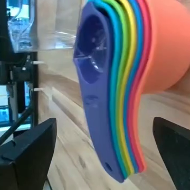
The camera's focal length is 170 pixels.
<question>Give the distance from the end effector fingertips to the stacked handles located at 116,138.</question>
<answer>14 mm</answer>
